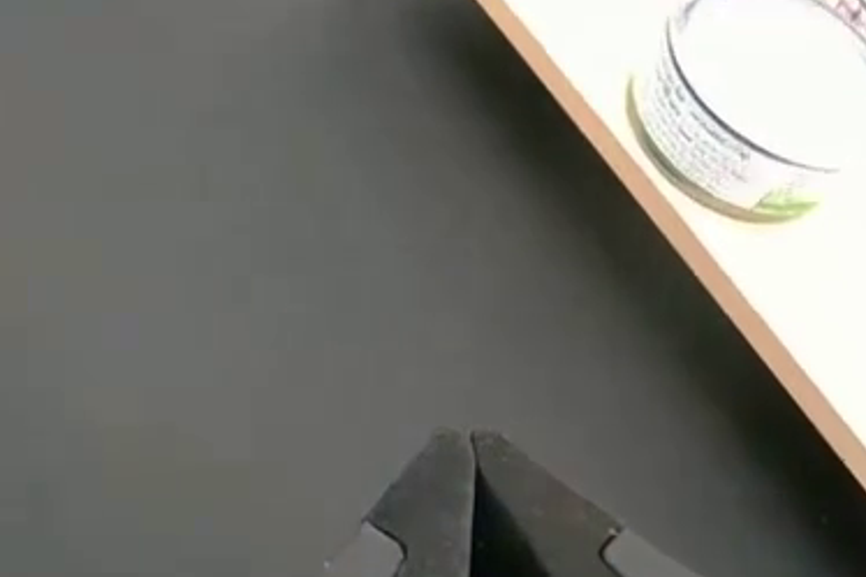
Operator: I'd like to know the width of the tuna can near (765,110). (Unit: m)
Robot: Just about 0.072 m.
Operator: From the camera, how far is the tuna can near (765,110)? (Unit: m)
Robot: That's 0.239 m.
